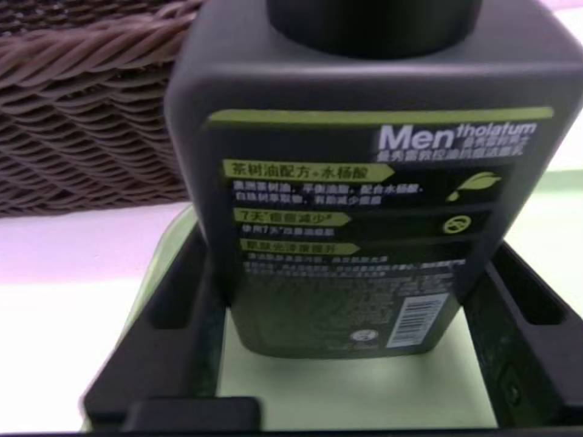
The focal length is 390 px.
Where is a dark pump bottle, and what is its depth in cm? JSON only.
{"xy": [372, 114], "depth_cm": 5.9}
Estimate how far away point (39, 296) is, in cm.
17.9
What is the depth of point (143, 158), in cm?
16.6
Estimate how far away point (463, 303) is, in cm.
11.1
